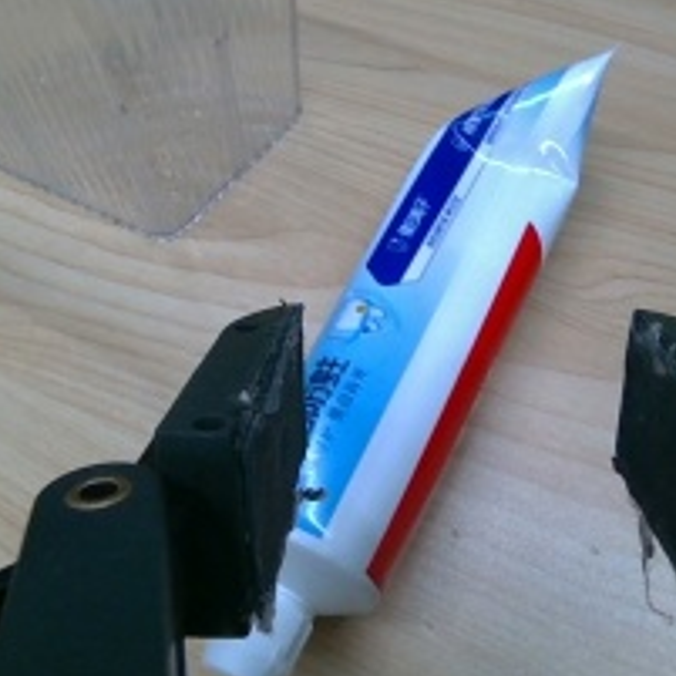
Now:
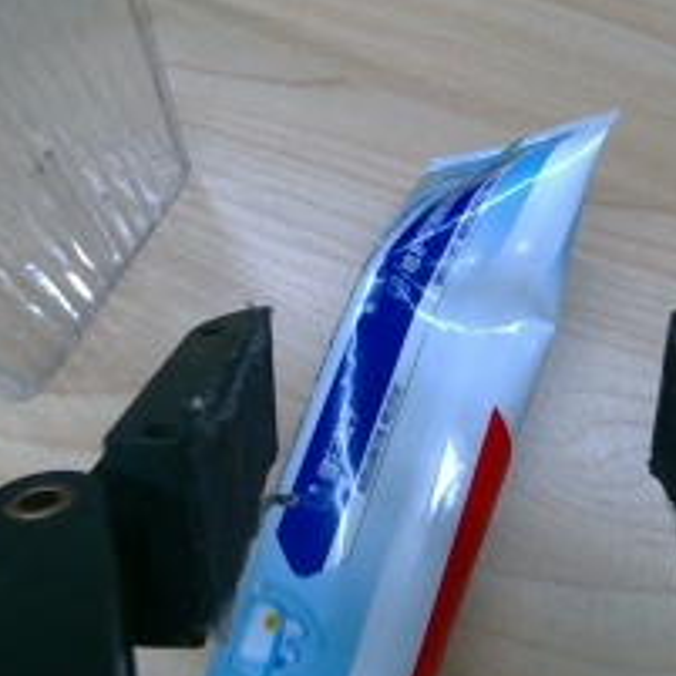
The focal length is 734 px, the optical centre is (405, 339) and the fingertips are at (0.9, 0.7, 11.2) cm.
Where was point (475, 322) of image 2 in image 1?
[519, 163]
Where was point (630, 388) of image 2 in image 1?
[639, 257]
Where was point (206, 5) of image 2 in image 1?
[319, 22]
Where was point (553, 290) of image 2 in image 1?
[573, 158]
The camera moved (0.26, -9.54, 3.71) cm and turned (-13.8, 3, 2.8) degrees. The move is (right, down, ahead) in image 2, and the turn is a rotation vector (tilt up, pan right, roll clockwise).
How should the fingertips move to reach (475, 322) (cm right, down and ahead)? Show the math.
Match in image 1: (519, 163)
Lens distortion: small
Without the rotation = (519, 163) rotated by (13.8, -3, -2.8) degrees = (475, -43)
Disparity in y = -43 - 322 = -365 px
Pixels from centre = -43 - 339 = -382 px
Depth = (focal length · move down - pixels from centre · move ahead) / disparity = (734 · (-9.54) - (-382) · 3.71) / (-365) = (-7002.36 - (-1417.22)) / (-365) = -5585.14 / (-365) = 15.3 cm
Right of the camera = (x - centre x) · depth / focal length = (475 - 405) · 15.3 / 734 = 1.5 cm
Down from the camera = (y - centre y) · depth / focal length = (322 - 339) · 15.3 / 734 = -0.4 cm
From the fingertips = (right, down, depth) - fingertips = (1.5, -0.4, 15.3) - (0.9, 0.7, 11.2) = (0.6, -1.1, 4.1) cm
Between the fingers? no
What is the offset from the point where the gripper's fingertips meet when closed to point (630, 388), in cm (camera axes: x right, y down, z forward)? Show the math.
Match in image 1: (639, 257)
Lens distortion: small
Without the rotation = (639, 257) rotated by (13.8, -3, -2.8) degrees = (601, 61)
Disparity in y = 61 - 388 = -327 px
Pixels from centre = 61 - 339 = -278 px
Depth = (focal length · move down - pixels from centre · move ahead) / disparity = (734 · (-9.54) - (-278) · 3.71) / (-327) = (-7002.36 - (-1031.38)) / (-327) = -5970.98 / (-327) = 18.3 cm
Right of the camera = (x - centre x) · depth / focal length = (630 - 405) · 18.3 / 734 = 5.6 cm
Down from the camera = (y - centre y) · depth / focal length = (388 - 339) · 18.3 / 734 = 1.2 cm
From the fingertips = (right, down, depth) - fingertips = (5.6, 1.2, 18.3) - (0.9, 0.7, 11.2) = (4.7, 0.5, 7.1) cm
Between the fingers? no
